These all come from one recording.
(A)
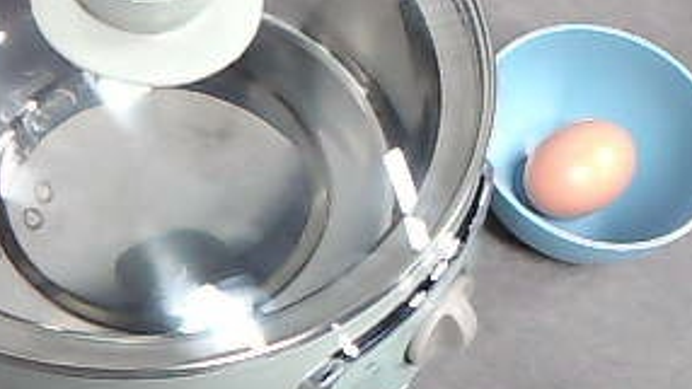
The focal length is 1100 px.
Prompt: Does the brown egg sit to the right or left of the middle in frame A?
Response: Right.

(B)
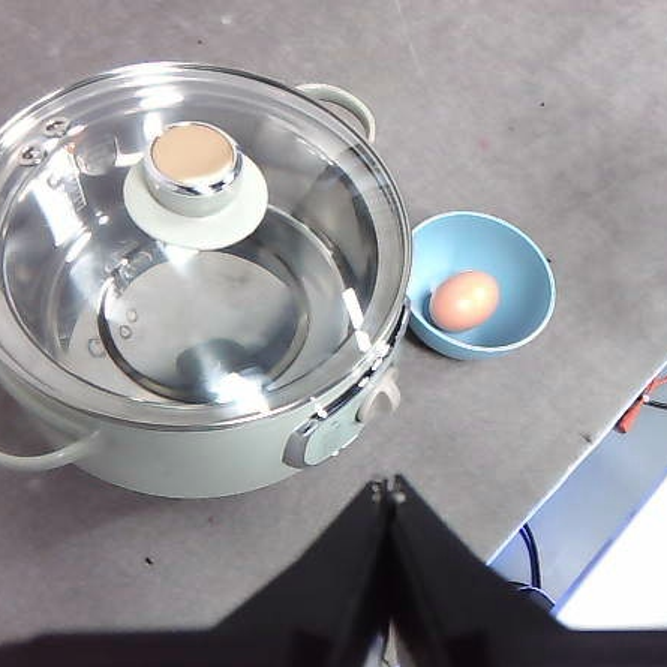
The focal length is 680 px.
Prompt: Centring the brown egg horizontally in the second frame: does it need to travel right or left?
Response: Left.

